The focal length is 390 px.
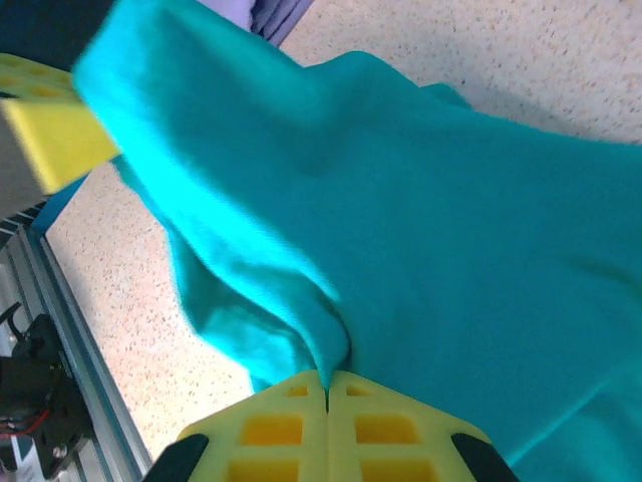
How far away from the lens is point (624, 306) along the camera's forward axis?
0.705ft

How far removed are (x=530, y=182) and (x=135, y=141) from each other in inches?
9.18

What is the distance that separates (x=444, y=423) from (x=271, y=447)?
2.9 centimetres

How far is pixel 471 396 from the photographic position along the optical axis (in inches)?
8.11

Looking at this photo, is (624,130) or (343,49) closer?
(624,130)

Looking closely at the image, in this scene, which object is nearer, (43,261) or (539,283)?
(539,283)

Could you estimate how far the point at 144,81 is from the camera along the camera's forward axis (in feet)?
0.407

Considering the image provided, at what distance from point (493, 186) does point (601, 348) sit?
11.2 cm

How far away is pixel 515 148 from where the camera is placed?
26.0cm

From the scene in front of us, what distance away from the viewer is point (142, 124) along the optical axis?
0.394ft

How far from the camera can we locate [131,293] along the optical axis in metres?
0.444

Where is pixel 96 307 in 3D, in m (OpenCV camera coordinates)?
(-0.271, 0.075, 0.467)

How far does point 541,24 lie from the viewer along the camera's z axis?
312 mm

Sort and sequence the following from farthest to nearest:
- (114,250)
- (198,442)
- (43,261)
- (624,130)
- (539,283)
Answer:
1. (43,261)
2. (114,250)
3. (624,130)
4. (539,283)
5. (198,442)

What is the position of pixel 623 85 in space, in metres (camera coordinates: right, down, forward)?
(0.207, -0.110, 0.268)

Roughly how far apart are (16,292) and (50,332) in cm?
14.9

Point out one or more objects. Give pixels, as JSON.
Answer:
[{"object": "t-shirt", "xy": [421, 231]}]

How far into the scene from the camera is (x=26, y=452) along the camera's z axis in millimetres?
444
